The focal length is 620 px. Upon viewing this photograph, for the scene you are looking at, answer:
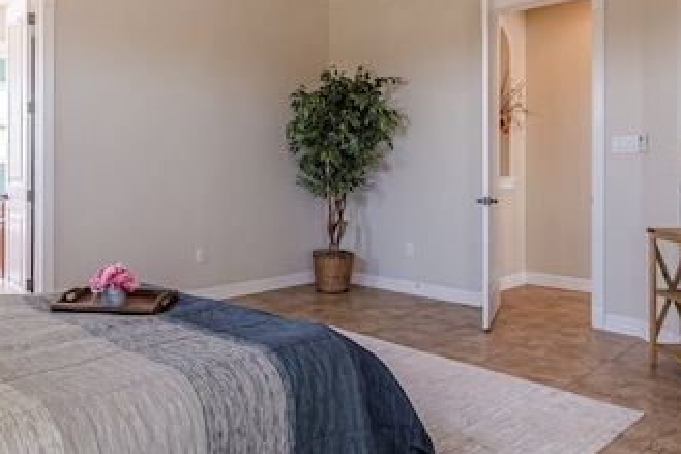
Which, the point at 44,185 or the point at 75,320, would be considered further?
the point at 44,185

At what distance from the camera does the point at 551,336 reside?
4.32 m

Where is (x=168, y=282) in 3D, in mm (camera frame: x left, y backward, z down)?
(1341, -4705, 424)

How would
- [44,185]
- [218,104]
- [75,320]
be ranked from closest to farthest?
[75,320], [44,185], [218,104]

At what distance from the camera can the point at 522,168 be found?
622 cm

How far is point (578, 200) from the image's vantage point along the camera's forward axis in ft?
19.5

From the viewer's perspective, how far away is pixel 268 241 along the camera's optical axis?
5503 mm

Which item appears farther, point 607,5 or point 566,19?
point 566,19

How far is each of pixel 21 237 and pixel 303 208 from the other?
8.24ft

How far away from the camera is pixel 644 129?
164 inches

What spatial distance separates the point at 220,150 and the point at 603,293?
3045 millimetres

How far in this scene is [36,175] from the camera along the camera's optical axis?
3.91 m

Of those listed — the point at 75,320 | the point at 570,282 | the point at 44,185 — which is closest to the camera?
the point at 75,320

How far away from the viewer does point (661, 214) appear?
4094mm

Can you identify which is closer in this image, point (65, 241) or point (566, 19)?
point (65, 241)

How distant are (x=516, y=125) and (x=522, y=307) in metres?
1.89

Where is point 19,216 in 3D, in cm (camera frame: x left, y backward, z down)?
(230, -420, -7)

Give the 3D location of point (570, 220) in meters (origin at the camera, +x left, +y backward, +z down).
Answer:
(-2.10, -5.98, -0.08)

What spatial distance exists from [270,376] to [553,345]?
2871 millimetres

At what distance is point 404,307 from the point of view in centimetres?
503

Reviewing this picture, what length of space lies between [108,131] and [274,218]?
1773 mm

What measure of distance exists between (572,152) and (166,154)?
3.74 metres

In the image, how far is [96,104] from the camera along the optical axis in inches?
164
